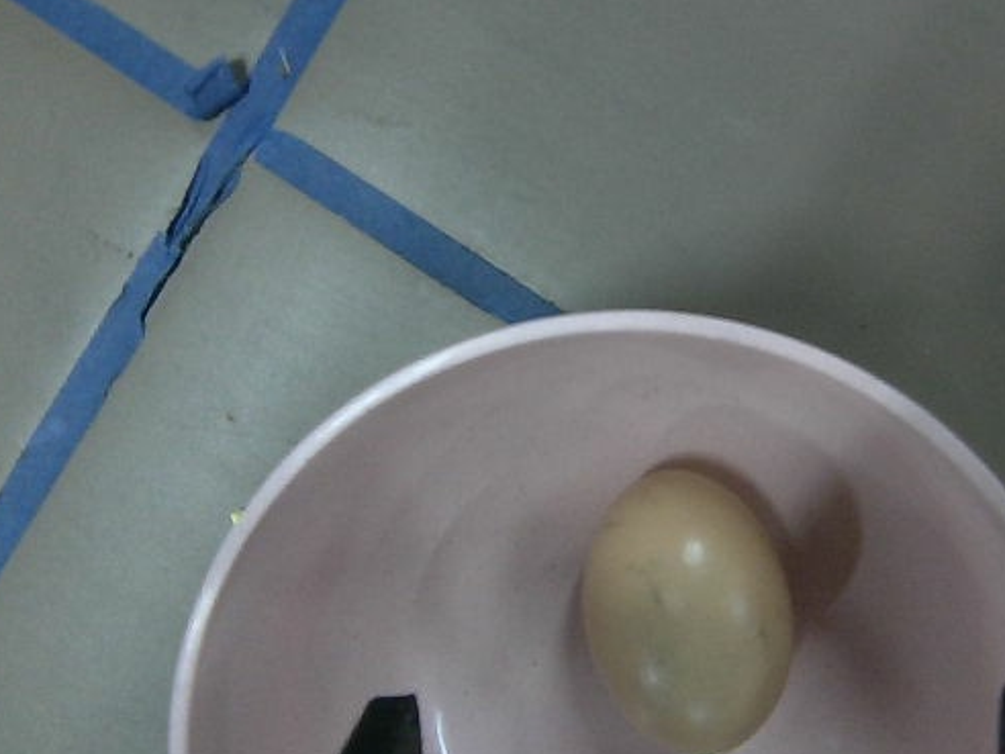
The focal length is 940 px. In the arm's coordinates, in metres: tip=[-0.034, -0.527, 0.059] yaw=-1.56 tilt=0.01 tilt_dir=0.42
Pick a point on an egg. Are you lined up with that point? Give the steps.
Egg: pixel (687, 607)
Going straight down, the gripper lands at: (696, 670)
Gap right in the image ≈ -0.002 m
Gap up in the image ≈ 0.012 m
Image right, in the arm's axes = (cos(yaw), sin(yaw)) = (cos(-1.56), sin(-1.56)) = (0.011, -1.000)
Image up, in the arm's axes = (-sin(yaw), cos(yaw)) = (1.000, 0.011)
Move = gap right · image right + gap up · image up = -0.002 · (0.011, -1.000) + 0.012 · (1.000, 0.011) = (0.012, 0.002) m
Goal = tip + move = (-0.034, -0.527) + (0.012, 0.002) = (-0.022, -0.525) m
Length of the move = √(0.012² + 0.002²) = 0.012 m
Lined up (within 0.02 m)? 0.012 < 0.02, so yes
